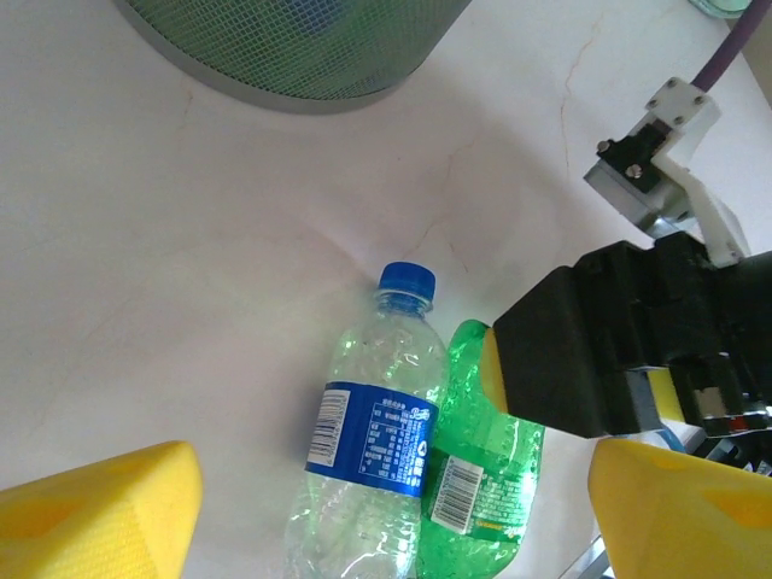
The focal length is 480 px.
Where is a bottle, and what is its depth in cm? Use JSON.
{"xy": [352, 527], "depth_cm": 19.9}
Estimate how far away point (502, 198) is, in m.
0.327
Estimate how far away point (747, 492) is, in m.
0.070
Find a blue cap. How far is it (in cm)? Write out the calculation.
Location: (411, 278)
Edge pixels: (382, 273), (434, 285)
Span in the image = sqrt((434 - 382)**2 + (285 - 273)**2) = 53 px
Real span ~ 2.8 cm
Distance from the camera = focal length * real span / span in the image = 480 * 2.8 / 53 = 25.4 cm
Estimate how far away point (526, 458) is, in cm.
22.6
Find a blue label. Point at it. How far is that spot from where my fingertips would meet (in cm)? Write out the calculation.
Where the fingertips would meet: pixel (394, 465), depth ~ 9.4 cm
Blue label: pixel (374, 428), depth ~ 20.4 cm
Forward = object depth - fingertip depth = 20.4 - 9.4 = 11.0 cm
Right of the fingertips ~ -0.7 cm
Down from the fingertips ~ 2.5 cm
Distance = sqrt(forward**2 + right**2 + down**2) = sqrt(11.0**2 + (-0.7)**2 + 2.5**2) = 11.3 cm
